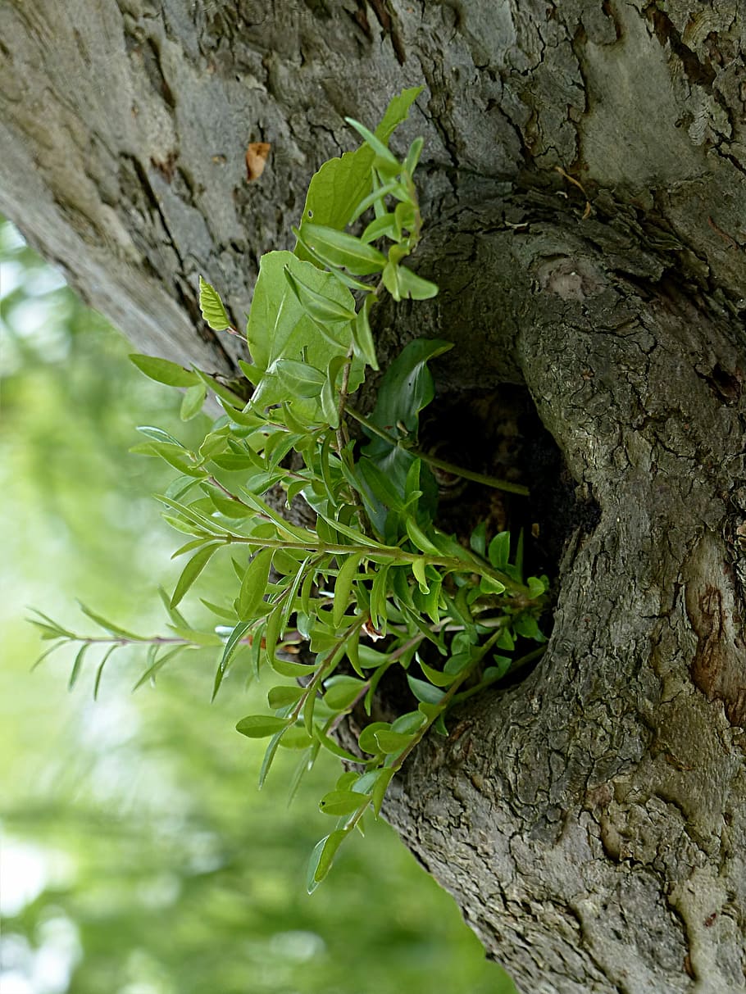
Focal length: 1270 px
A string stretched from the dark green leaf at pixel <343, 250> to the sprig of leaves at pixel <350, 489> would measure 10.8 cm.
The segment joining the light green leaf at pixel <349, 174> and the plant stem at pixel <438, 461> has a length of 12.1 cm.
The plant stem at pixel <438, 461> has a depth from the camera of 47.8 cm.
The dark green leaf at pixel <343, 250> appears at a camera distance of 37.5 cm.
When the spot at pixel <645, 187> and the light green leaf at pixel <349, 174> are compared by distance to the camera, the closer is the light green leaf at pixel <349, 174>.
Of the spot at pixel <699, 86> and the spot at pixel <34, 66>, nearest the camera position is the spot at pixel <699, 86>.
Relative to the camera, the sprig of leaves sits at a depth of 45.6 cm.
